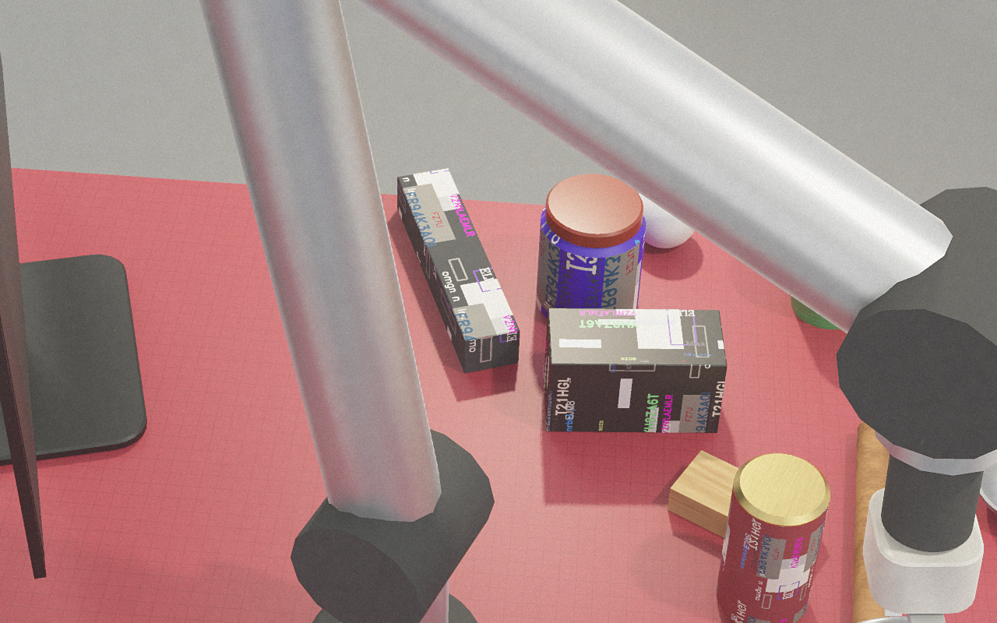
What does the jar at (590, 245) measure across (meters)? Digits only.

0.08

How wide is the box at (458, 271), for grasping purposes (meters)? Digits only.

0.05

Compute the depth of the box at (458, 271) in camera coordinates. Measure in meters. Digits only.

1.68

So how far away from us is the can at (772, 540) in this picture (meters)? Digits only.

1.39

